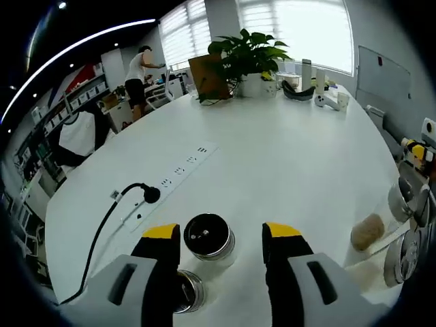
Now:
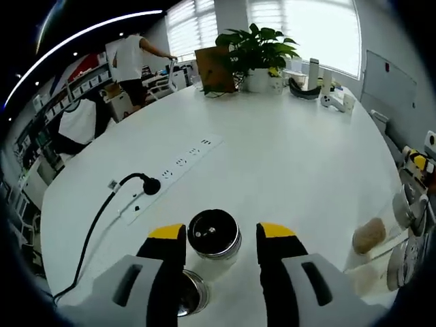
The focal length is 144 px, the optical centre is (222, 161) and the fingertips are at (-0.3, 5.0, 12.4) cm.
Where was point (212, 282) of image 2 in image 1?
[210, 282]
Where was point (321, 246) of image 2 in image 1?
[319, 245]
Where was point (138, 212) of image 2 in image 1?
[140, 219]
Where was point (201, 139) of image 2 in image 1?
[198, 147]
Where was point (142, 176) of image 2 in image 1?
[143, 185]
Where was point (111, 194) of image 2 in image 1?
[113, 204]
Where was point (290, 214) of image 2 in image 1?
[286, 215]
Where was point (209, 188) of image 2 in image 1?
[206, 194]
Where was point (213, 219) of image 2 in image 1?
[206, 223]
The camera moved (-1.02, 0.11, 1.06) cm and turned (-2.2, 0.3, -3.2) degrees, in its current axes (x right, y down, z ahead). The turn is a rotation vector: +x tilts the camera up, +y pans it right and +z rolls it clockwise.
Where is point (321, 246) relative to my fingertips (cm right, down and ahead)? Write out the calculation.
Same point in image 1: (319, 245)
Lens distortion: too large to triangulate
Estimated depth ≈ 14.2 cm
Right of the camera ≈ 14.2 cm
Down from the camera ≈ 12.2 cm
Offset = (right, down, depth) - fingertips = (14.2, 12.2, 14.2) - (-0.3, 5.0, 12.4) = (14.5, 7.2, 1.8) cm
If I closed now, would that point be between the fingertips? no
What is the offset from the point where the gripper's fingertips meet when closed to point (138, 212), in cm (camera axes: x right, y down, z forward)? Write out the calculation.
Same point in image 1: (140, 219)
Lens distortion: too large to triangulate
Estimated depth ≈ 21.7 cm
Right of the camera ≈ -15.3 cm
Down from the camera ≈ 9.1 cm
Offset = (right, down, depth) - fingertips = (-15.3, 9.1, 21.7) - (-0.3, 5.0, 12.4) = (-15.0, 4.1, 9.3) cm
If I closed now, would that point be between the fingertips? no
